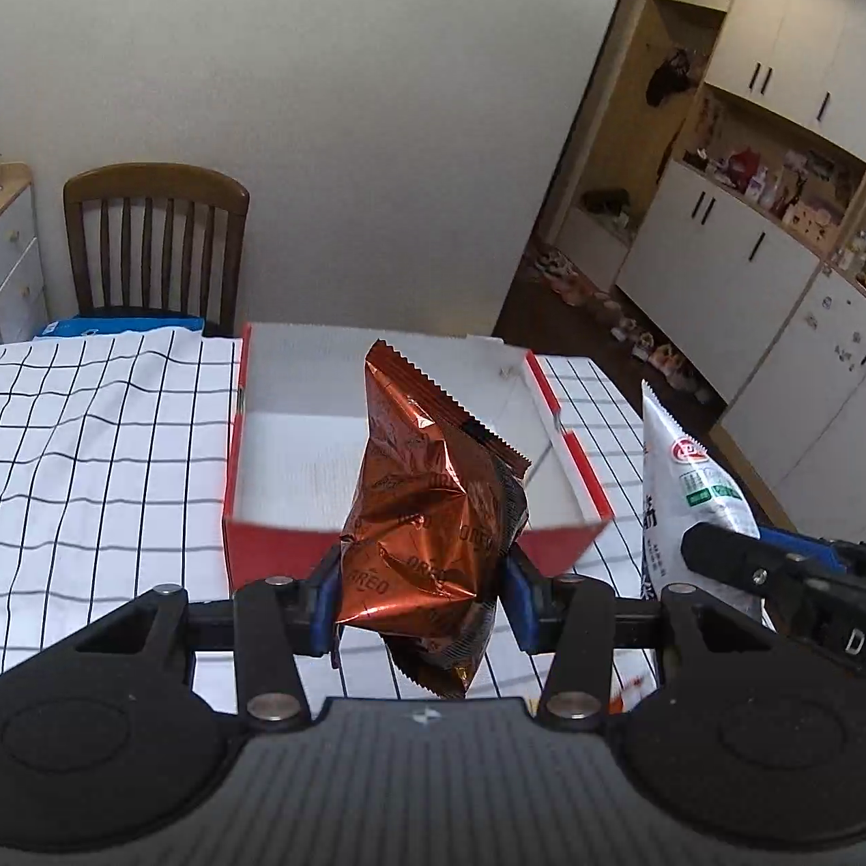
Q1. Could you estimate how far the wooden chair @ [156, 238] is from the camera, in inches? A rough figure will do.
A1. 38 inches

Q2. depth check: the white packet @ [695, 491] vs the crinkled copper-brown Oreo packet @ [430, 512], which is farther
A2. the white packet

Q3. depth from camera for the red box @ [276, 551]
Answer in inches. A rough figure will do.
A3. 12 inches

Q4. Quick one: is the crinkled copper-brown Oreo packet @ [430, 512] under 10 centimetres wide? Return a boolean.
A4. true

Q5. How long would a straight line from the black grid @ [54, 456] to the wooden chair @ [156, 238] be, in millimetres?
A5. 800 millimetres

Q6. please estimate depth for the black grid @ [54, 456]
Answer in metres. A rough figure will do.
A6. 0.37 metres

